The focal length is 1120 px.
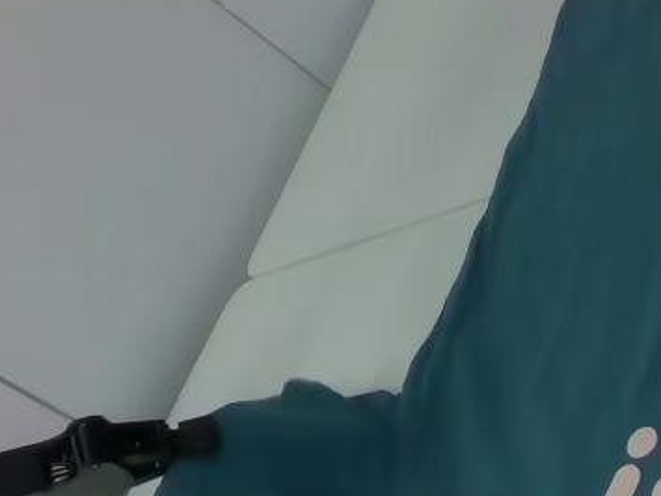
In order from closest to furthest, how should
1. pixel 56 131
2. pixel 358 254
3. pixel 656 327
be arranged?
pixel 656 327
pixel 358 254
pixel 56 131

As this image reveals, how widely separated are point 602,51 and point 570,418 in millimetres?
250

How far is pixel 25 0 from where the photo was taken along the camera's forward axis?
3.023 ft

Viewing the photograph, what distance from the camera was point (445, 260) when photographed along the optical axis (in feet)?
2.19

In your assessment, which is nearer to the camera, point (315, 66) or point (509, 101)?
point (509, 101)

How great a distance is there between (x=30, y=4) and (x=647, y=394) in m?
0.65

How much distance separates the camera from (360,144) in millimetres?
903

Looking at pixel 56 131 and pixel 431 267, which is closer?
pixel 431 267

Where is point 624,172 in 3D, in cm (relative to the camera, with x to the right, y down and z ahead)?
(14.4, -3.7, 56.3)

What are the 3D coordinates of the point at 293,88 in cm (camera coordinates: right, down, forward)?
(-3.4, -14.5, 103.3)

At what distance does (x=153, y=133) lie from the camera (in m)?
0.97

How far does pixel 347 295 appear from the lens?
2.492 ft

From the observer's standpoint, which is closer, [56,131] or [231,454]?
[231,454]

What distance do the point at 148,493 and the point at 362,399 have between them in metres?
0.30

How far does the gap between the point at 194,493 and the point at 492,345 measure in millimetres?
170

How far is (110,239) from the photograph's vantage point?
3.116ft

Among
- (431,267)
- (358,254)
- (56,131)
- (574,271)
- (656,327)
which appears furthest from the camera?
(56,131)

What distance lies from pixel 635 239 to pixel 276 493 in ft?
0.71

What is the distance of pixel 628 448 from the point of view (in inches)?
17.78

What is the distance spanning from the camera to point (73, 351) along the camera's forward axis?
3.059 feet

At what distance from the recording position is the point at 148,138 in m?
0.97

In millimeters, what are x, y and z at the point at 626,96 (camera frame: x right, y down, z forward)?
(155, -79, 603)

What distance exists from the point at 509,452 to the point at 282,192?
0.53 meters
